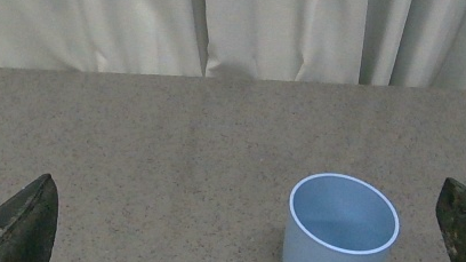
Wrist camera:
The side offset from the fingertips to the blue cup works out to 105 mm right.
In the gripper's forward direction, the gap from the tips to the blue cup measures 196 mm.
